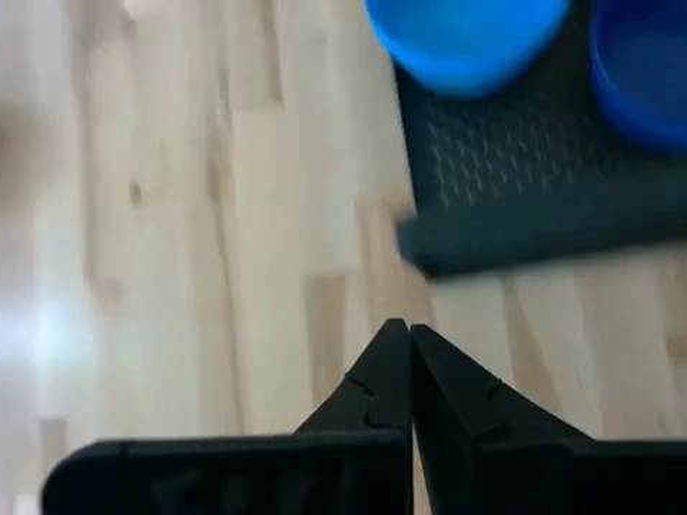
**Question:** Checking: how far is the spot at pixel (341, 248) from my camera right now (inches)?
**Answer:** ~12.7 inches.

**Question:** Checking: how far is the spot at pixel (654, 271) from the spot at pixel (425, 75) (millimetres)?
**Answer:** ~184 millimetres.

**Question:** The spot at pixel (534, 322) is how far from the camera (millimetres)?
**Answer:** ~285 millimetres.

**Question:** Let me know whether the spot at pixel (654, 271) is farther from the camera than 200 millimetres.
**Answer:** Yep.

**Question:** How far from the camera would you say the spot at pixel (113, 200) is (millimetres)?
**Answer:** ~376 millimetres.

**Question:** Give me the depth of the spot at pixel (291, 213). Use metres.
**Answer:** ~0.336 metres.

